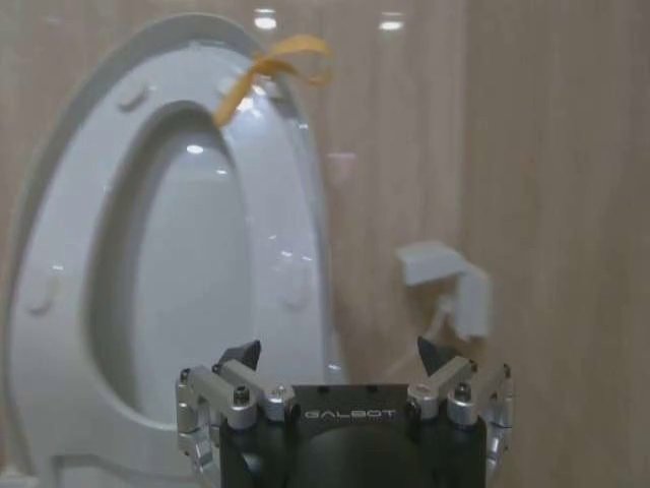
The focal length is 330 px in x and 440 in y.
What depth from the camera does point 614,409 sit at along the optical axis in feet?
1.174

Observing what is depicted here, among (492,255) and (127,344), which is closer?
(127,344)

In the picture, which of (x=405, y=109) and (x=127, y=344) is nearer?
(x=127, y=344)

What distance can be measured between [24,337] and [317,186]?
14.65 inches

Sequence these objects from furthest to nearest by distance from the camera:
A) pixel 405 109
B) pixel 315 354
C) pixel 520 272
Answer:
pixel 405 109, pixel 520 272, pixel 315 354

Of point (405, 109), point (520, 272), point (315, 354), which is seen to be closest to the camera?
point (315, 354)

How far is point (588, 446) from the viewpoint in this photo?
15.47 inches

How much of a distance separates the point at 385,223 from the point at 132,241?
0.519 m

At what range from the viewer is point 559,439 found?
0.443 m

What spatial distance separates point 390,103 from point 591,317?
503 millimetres

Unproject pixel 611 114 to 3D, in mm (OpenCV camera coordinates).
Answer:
(313, -109, 360)

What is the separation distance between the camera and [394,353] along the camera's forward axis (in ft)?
2.585

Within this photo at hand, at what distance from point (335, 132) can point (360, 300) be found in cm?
29.7

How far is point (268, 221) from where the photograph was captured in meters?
0.402

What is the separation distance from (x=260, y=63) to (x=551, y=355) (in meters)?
0.498

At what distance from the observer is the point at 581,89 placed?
1.315ft

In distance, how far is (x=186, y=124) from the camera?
45.5 cm

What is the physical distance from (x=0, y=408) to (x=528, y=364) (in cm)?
71.6

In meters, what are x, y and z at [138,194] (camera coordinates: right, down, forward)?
(-0.256, -0.053, 0.445)

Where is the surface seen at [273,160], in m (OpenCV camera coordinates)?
(-0.068, -0.082, 0.417)

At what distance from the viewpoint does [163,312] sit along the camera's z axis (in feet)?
1.467

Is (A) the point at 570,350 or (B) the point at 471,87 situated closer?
(A) the point at 570,350

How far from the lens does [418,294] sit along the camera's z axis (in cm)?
77.6
